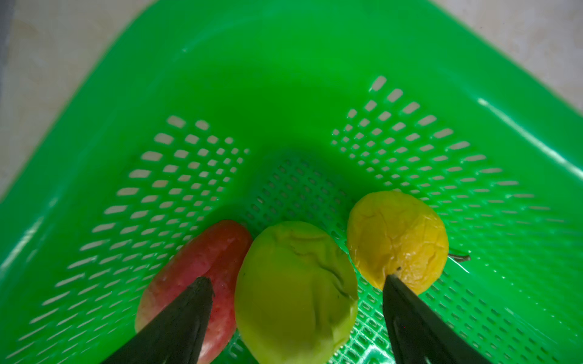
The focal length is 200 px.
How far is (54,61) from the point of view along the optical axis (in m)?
0.155

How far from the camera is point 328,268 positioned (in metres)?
0.109

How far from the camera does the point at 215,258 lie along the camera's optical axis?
0.397ft

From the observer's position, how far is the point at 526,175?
0.072m

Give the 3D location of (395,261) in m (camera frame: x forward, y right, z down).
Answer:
(0.105, 0.052, 0.042)

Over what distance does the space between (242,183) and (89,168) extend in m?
0.085

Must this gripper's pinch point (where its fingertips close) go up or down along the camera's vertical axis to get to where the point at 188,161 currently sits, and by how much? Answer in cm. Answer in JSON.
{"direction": "up", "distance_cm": 5.6}

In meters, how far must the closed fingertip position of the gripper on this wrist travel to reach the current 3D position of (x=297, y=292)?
0.009

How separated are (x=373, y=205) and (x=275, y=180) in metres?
0.070

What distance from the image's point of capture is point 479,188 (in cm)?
9.3

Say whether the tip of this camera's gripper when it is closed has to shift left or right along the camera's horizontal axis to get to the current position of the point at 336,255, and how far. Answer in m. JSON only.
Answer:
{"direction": "right", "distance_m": 0.025}

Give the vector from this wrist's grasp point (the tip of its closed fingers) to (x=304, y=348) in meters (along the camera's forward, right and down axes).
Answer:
(0.001, 0.006, 0.025)

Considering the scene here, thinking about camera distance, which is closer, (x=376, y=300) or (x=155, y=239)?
(x=155, y=239)

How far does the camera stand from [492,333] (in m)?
0.154

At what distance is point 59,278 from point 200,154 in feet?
0.220

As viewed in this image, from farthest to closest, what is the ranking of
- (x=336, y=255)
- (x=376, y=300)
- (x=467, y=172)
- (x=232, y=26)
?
(x=376, y=300), (x=336, y=255), (x=467, y=172), (x=232, y=26)

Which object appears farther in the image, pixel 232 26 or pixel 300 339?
pixel 300 339

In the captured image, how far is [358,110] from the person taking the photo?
96 millimetres

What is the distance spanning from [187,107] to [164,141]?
0.052 ft

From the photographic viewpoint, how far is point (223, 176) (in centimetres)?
12.5

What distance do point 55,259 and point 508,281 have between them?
0.798ft

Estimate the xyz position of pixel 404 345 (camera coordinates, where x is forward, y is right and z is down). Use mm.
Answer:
(78, 42, 62)

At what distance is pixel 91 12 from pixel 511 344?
0.398 metres

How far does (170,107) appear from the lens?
7.1cm

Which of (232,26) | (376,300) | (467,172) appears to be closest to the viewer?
(232,26)

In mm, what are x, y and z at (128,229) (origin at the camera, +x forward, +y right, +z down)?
(93, -76, 24)
